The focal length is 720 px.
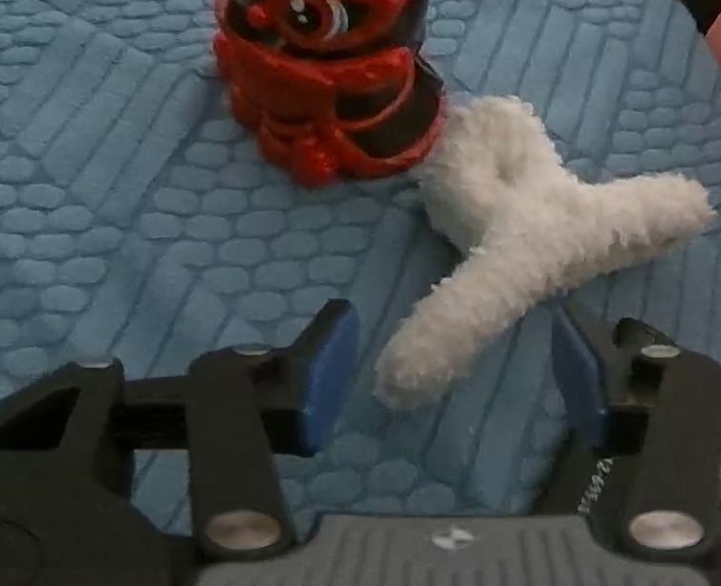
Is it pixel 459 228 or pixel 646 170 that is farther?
pixel 646 170

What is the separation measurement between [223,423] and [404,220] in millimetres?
141

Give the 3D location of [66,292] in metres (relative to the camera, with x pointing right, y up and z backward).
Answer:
(-0.084, -0.003, -0.192)

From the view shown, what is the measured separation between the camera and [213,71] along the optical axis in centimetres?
22.7

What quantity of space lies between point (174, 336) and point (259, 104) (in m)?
0.073

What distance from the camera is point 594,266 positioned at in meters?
0.186

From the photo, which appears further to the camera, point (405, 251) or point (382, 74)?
point (405, 251)

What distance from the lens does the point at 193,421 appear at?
87 mm

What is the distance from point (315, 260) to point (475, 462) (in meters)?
0.073

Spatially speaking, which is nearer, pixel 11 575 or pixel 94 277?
pixel 11 575

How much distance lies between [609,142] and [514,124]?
73 millimetres

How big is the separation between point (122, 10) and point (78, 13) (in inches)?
0.67

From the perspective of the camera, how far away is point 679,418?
81 mm

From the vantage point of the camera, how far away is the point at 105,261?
0.651 feet

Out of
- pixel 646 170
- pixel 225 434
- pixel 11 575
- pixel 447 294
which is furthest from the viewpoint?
pixel 646 170

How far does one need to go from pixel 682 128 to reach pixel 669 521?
22.5cm

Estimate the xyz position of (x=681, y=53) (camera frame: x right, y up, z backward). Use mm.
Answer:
(134, 98, -265)

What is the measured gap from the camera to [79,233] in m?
0.201

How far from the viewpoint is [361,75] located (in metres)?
0.177

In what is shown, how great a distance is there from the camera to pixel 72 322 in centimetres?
19.0

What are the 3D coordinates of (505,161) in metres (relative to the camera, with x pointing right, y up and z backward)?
(0.039, 0.035, -0.187)

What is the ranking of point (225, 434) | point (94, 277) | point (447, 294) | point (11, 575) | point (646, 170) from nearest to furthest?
1. point (11, 575)
2. point (225, 434)
3. point (447, 294)
4. point (94, 277)
5. point (646, 170)

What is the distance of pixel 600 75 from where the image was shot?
25.3 cm
